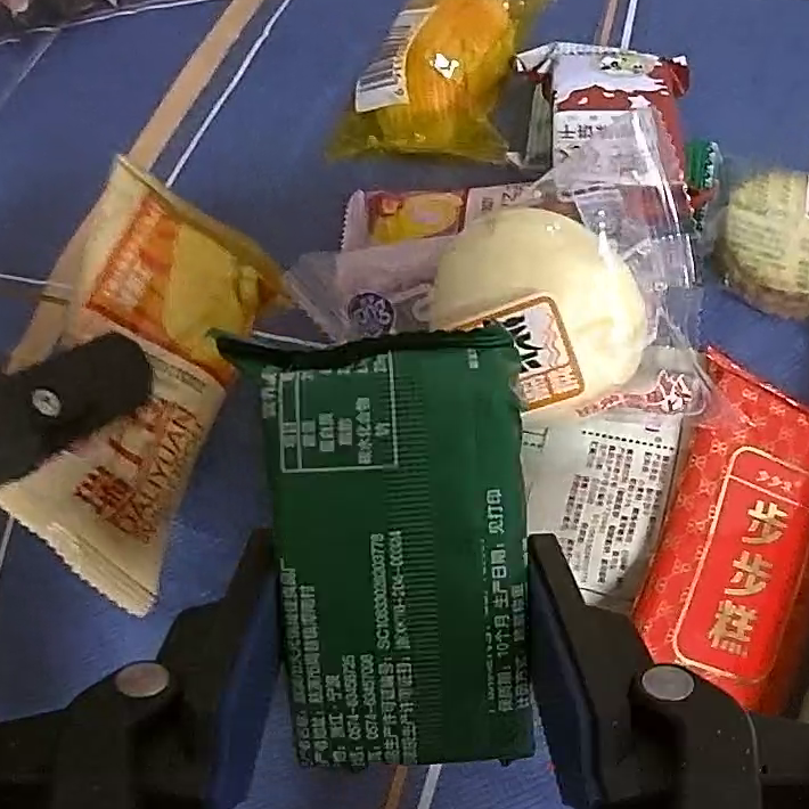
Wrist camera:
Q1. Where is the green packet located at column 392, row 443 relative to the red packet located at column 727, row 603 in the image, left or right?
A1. left

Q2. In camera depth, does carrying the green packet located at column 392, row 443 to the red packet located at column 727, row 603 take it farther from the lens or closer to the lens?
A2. farther

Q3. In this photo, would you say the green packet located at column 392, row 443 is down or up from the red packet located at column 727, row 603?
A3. up

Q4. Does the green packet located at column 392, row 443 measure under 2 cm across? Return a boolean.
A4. false

